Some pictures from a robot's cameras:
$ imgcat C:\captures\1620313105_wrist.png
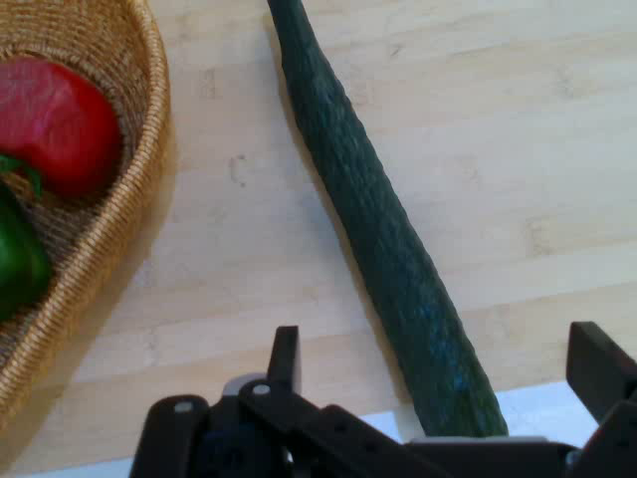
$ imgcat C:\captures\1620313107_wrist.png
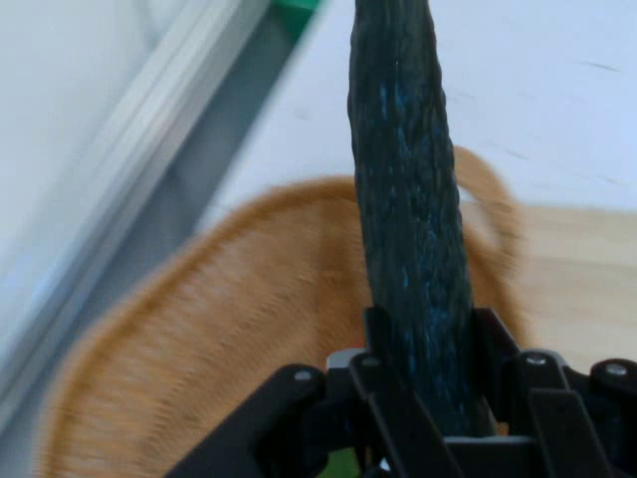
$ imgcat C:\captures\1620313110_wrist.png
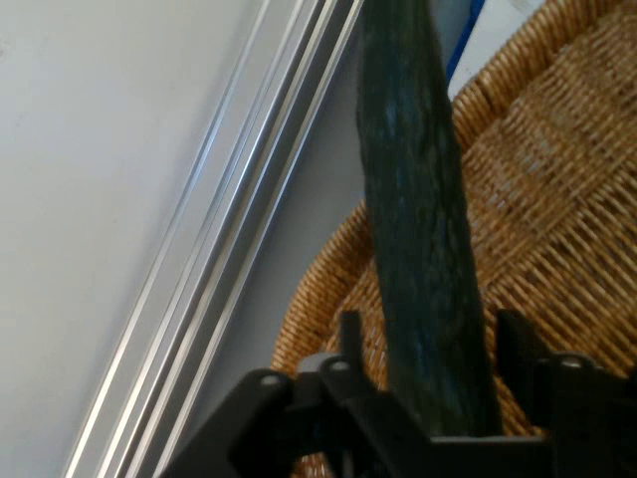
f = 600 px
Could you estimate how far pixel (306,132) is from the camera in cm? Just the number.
43.5
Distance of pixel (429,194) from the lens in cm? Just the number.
16.7
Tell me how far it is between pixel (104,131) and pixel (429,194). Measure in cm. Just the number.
30.1
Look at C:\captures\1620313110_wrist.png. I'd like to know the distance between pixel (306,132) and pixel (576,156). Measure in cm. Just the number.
23.0
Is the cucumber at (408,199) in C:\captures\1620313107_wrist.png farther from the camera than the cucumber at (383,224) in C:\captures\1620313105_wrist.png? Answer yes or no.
no
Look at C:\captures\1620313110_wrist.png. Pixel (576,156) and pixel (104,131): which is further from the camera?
pixel (104,131)
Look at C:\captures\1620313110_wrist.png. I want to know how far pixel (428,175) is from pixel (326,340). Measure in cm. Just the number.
10.6
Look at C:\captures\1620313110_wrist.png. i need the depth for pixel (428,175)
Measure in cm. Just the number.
16.7
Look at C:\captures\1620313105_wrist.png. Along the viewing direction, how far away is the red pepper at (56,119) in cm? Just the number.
33.2
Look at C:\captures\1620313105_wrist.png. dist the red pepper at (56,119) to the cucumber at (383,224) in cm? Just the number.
18.8
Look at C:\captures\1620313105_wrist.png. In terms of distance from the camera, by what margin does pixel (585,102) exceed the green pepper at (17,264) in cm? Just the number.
5.9
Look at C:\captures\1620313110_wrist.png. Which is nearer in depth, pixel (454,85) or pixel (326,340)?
pixel (326,340)
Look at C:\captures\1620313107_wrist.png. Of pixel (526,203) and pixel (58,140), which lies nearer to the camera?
pixel (526,203)
